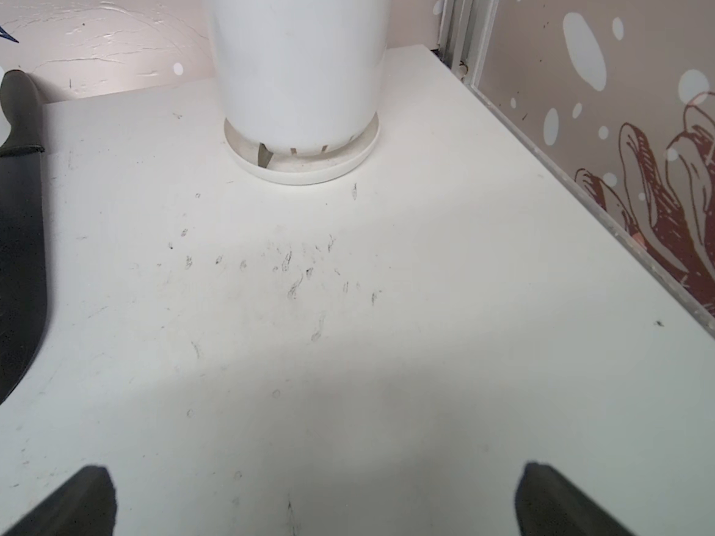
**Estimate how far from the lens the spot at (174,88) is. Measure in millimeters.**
It's roughly 368 mm from the lens.

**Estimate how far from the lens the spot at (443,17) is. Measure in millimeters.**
It's roughly 445 mm from the lens.

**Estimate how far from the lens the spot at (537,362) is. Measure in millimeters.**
It's roughly 220 mm from the lens.

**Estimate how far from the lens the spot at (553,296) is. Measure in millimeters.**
It's roughly 250 mm from the lens.

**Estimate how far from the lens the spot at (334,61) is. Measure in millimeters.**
It's roughly 245 mm from the lens.

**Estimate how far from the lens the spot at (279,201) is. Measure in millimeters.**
It's roughly 280 mm from the lens.

